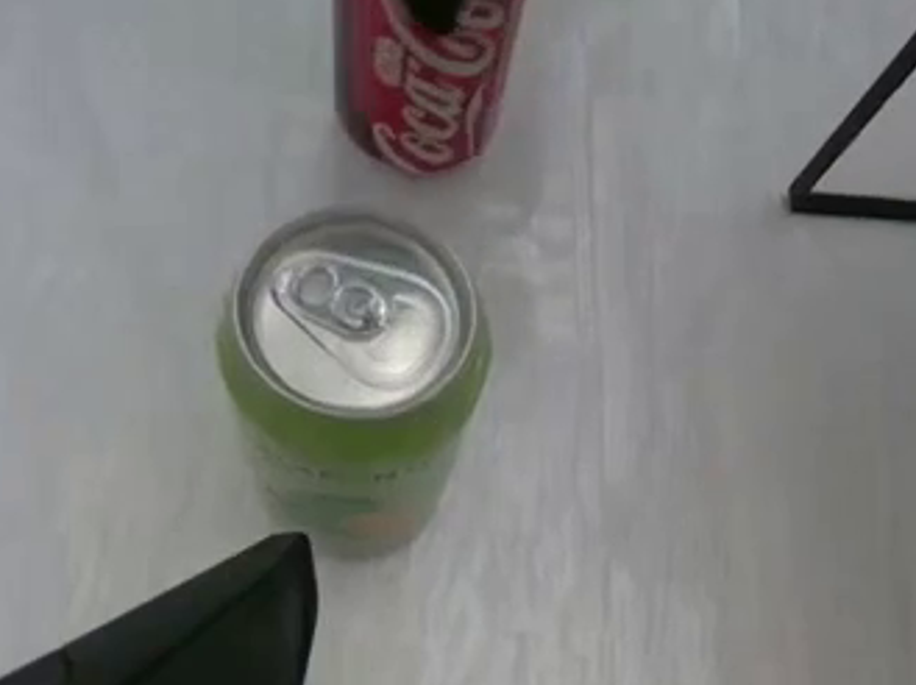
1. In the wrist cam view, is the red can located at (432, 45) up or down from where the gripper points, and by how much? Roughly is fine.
Shift 72 millimeters up to line up.
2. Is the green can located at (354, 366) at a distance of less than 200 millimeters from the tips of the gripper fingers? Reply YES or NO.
YES
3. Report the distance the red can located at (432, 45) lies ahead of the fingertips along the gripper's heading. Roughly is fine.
222 millimeters in the pointing direction.
